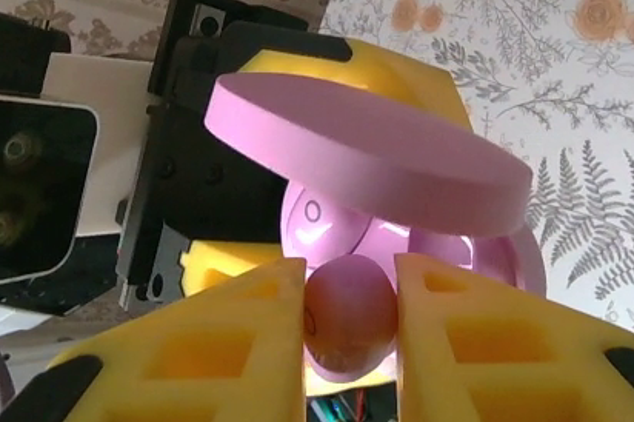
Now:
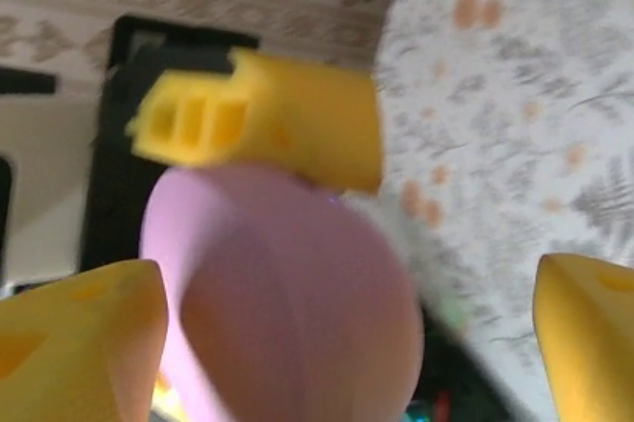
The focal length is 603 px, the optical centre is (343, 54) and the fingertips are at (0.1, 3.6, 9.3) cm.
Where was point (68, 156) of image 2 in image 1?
[125, 116]
